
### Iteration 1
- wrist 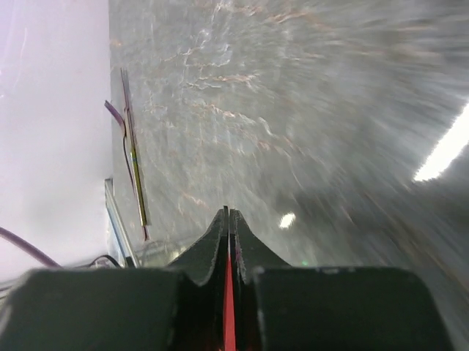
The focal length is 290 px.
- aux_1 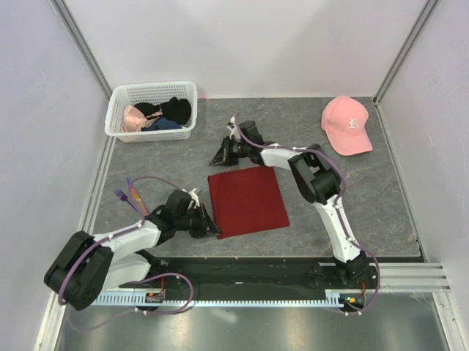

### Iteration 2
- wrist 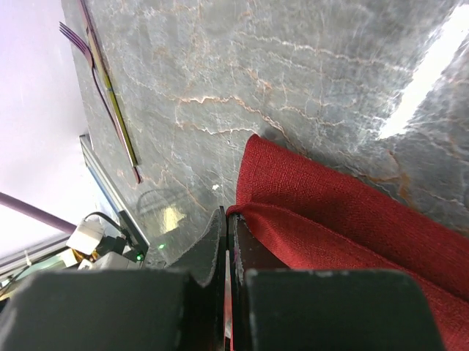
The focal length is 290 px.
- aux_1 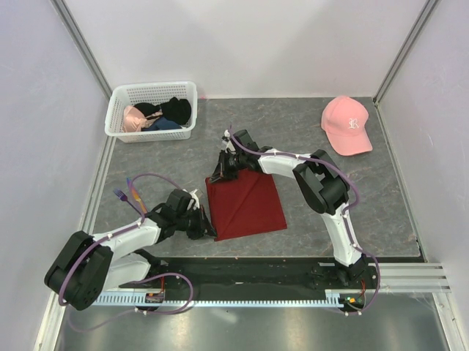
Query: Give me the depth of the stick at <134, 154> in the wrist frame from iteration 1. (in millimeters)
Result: 401 millimetres.

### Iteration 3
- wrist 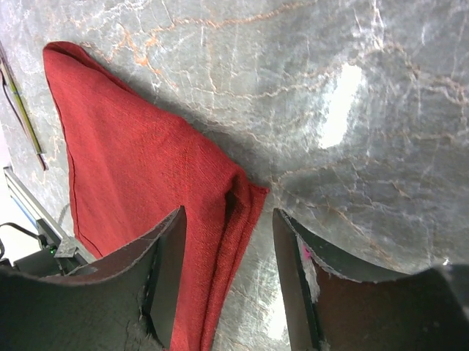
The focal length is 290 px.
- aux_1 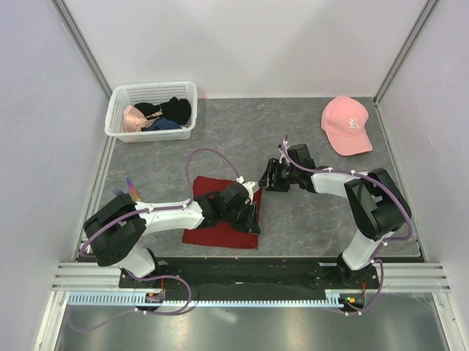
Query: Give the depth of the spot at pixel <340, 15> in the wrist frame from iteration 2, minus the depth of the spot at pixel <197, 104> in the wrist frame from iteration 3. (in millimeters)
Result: -73 millimetres.
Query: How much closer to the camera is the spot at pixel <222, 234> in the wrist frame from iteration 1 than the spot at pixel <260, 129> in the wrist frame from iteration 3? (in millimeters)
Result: 47 millimetres.
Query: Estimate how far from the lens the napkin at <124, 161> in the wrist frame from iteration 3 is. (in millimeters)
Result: 234 millimetres.
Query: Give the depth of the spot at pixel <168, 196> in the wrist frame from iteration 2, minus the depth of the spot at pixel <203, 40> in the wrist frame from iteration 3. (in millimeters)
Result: 149 millimetres.
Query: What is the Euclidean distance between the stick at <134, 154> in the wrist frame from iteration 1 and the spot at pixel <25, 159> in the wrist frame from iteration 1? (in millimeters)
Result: 297 millimetres.
